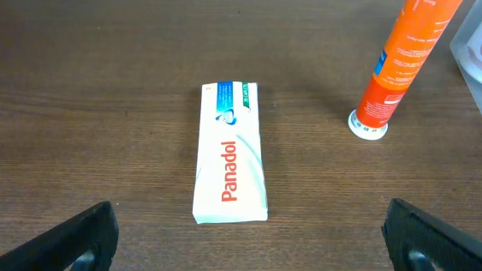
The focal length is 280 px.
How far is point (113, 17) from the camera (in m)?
0.383
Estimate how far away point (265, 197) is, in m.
0.198
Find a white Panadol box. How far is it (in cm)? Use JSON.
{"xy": [229, 153], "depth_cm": 21.2}
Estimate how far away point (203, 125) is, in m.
0.230
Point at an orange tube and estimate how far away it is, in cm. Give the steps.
Position in the image: (402, 48)
Edges: (386, 41), (423, 63)
Size in pixels = sqrt((423 - 386)^2 + (63 - 41)^2) = 43 px
Real size: about 2.8 cm
Depth = focal length * real size / size in pixels = 280 * 2.8 / 43 = 18.2 cm
